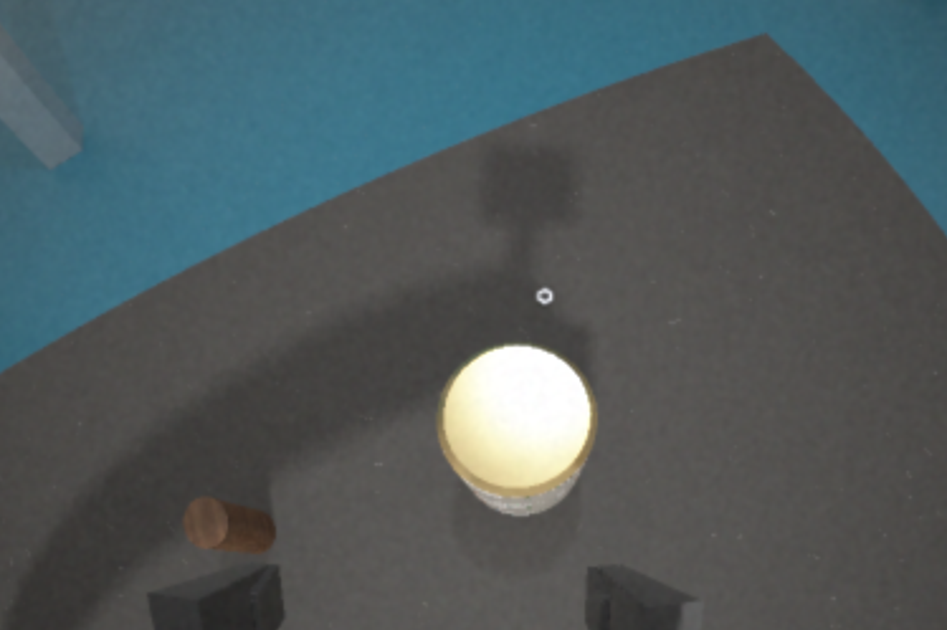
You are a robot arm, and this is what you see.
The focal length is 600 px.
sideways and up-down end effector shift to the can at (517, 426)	1.2 inches to the right; 0.9 inches up.
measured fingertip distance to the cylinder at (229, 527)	8.2 inches.
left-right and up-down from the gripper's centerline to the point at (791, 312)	9.4 inches to the right; 2.9 inches up.
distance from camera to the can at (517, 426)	10.3 inches.
